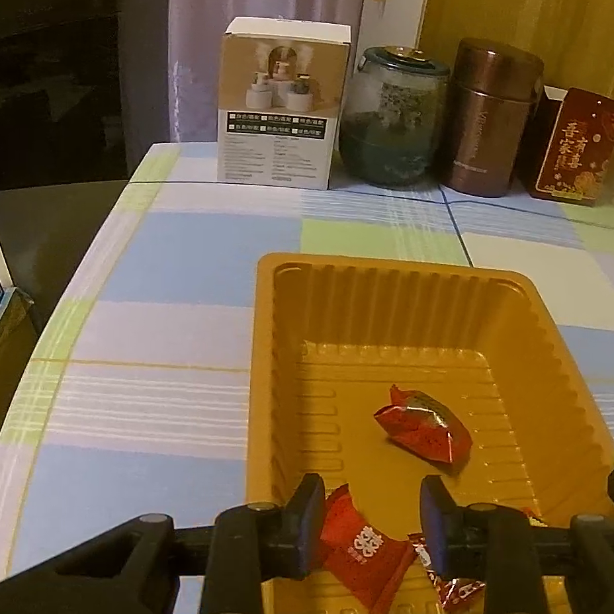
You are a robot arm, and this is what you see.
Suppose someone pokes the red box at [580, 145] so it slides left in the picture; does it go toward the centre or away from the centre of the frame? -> toward the centre
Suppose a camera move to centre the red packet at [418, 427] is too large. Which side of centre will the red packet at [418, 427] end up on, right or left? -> left
